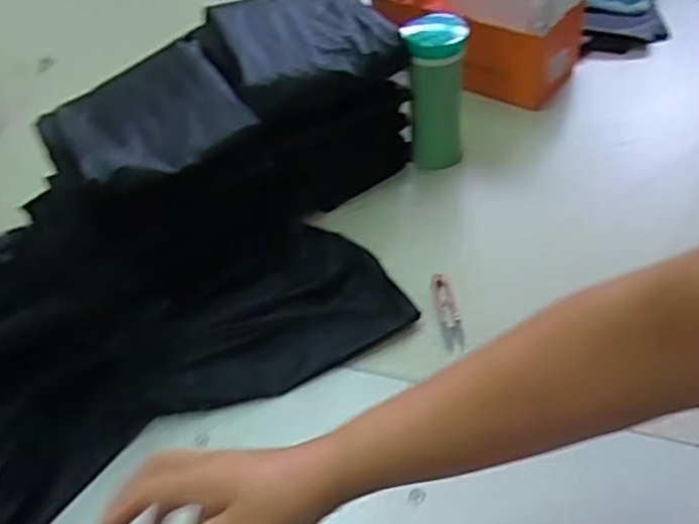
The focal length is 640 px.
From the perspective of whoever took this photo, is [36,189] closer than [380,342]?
No

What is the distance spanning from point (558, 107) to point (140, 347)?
0.746 metres

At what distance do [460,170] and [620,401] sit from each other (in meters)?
0.620

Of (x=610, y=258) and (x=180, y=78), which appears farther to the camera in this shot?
(x=610, y=258)

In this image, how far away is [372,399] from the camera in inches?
25.75

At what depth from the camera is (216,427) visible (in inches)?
25.28

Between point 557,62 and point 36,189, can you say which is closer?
point 36,189

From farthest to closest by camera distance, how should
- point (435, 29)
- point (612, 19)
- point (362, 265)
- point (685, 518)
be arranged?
point (612, 19)
point (435, 29)
point (362, 265)
point (685, 518)

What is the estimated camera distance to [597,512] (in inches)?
21.99

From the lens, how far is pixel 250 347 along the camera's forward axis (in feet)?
2.260

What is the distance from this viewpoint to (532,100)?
1.055 meters

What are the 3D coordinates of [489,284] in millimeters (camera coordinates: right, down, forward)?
(238, 38, 1084)

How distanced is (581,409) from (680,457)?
0.267 meters

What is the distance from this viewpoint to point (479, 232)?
1032mm

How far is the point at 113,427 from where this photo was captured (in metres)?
0.623

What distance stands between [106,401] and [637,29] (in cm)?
110.9

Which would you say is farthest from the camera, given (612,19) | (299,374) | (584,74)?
(612,19)

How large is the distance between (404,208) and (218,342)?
362 millimetres

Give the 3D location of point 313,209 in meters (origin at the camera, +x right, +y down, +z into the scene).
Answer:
(-0.047, -0.068, 0.847)

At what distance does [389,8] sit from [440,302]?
0.575 m

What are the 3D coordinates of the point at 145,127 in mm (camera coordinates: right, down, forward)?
(-224, -148, 726)

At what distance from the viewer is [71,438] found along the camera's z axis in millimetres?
604

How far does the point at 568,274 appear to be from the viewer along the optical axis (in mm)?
1114
